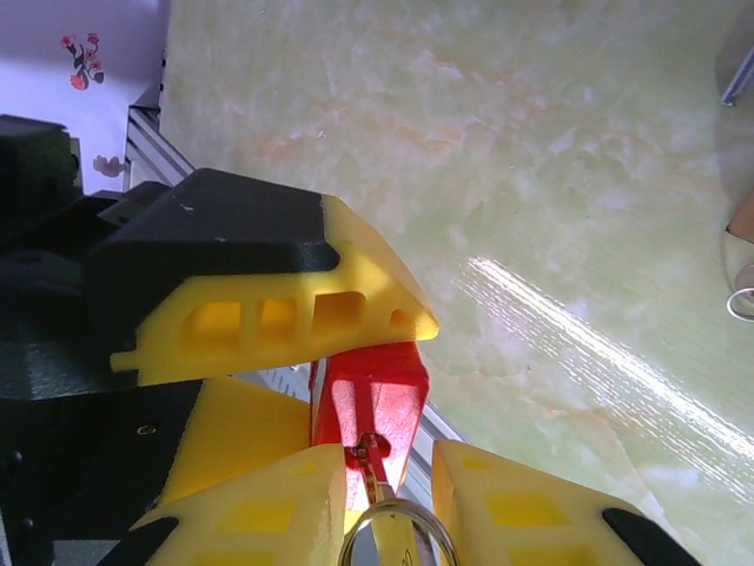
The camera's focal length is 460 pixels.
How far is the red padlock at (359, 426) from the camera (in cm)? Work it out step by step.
True size ≈ 2.3 cm
Opposite edges: (310, 426), (417, 426)
Size in pixels = 417 - 310 = 107 px
Depth = focal length × true size / size in pixels = 460 × 2.3 / 107 = 9.9 cm
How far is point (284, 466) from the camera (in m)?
0.079
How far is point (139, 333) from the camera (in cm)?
7.1
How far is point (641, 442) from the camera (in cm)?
22.0
